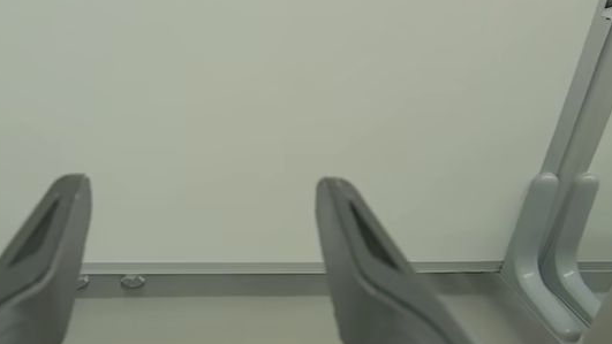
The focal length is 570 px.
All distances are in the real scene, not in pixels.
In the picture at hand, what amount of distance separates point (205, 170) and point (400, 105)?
26.6 cm

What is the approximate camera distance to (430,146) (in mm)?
817

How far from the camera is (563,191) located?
0.907m

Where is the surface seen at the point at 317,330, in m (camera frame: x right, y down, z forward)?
(0.016, 0.230, 0.845)

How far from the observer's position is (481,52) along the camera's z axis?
77.0cm

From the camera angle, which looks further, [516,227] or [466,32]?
[516,227]

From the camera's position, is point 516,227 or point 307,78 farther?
point 516,227

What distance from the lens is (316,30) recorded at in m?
0.696

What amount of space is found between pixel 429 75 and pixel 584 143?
26.9 centimetres

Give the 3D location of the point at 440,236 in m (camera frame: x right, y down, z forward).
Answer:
(0.195, 0.096, 0.898)

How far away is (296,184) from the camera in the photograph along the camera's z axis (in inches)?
31.11

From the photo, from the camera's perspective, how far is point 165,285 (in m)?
0.863

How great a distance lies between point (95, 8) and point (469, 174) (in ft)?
1.819

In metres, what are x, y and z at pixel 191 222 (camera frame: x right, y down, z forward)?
(-0.155, 0.071, 0.777)

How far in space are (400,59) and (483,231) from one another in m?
0.321

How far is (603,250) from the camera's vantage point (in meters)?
0.987

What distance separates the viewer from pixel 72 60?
0.627m

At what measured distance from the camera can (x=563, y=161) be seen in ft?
2.914

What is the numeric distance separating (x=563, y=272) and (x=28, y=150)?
0.792 metres

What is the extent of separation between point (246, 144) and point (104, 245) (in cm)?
24.3
